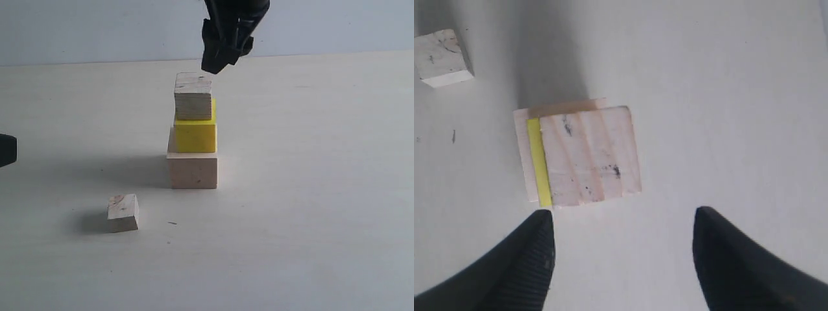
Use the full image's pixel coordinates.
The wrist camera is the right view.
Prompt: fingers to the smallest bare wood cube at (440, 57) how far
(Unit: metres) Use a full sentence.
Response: The distance separating the smallest bare wood cube at (440, 57) from the fingertips is 0.279 m.

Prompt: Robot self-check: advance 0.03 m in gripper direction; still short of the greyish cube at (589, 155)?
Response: yes

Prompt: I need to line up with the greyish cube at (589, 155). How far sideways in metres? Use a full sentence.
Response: To line the gripper up with the greyish cube at (589, 155), it needs to move 0.018 m left.

